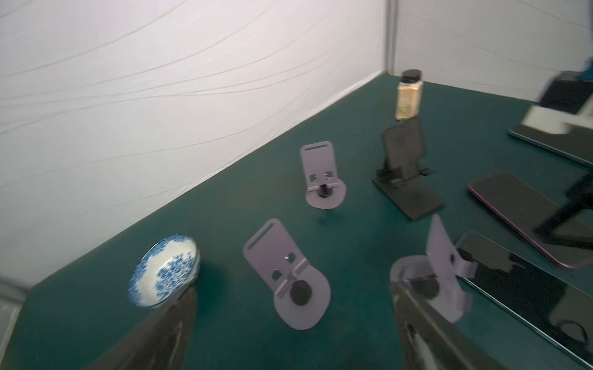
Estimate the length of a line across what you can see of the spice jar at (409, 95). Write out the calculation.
Physical size ≈ 5.1 cm
Edge pixels: (397, 94), (420, 96)
Size in pixels = √((420 − 397)² + (96 − 94)²) = 23 px
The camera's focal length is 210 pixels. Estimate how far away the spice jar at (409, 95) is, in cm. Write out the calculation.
Depth = focal length × physical size ÷ size in pixels = 210 × 5.1 ÷ 23 = 46.6 cm
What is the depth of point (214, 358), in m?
0.29
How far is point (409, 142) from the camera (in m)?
0.34
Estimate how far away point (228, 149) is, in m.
0.59
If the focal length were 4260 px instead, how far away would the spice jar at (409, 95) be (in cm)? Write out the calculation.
Depth = focal length × physical size ÷ size in pixels = 4260 × 5.1 ÷ 23 = 944.6 cm
